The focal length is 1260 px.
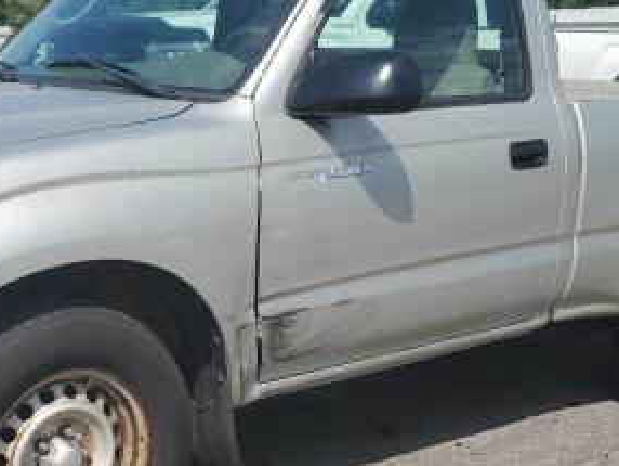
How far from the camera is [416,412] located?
533 cm

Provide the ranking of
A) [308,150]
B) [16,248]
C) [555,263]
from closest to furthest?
[16,248] → [308,150] → [555,263]

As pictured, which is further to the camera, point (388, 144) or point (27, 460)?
point (388, 144)

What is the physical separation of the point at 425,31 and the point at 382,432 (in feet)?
5.32

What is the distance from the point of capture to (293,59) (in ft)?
12.6

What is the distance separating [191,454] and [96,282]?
1.98 feet

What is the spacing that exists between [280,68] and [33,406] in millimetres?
1255

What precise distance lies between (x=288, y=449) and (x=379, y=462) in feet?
1.17

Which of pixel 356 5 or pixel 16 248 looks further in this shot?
pixel 356 5

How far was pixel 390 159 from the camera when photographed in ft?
13.3

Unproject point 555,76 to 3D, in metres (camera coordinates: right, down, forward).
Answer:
(0.89, -0.57, 4.74)

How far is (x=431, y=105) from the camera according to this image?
426 centimetres

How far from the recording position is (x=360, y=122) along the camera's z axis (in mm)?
3970

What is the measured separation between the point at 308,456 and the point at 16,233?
195cm

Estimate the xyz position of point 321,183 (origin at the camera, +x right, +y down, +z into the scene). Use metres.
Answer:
(0.03, -0.15, 3.84)

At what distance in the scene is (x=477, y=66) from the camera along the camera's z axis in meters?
4.52

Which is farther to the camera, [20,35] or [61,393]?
[20,35]

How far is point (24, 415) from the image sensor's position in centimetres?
331

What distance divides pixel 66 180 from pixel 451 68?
1.66 m

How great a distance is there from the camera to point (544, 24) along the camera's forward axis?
4.76 metres

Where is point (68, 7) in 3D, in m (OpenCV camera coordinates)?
(-0.89, -0.83, 4.67)

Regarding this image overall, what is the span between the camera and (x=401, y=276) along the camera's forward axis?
4133 millimetres

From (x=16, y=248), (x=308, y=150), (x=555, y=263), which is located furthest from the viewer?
(x=555, y=263)
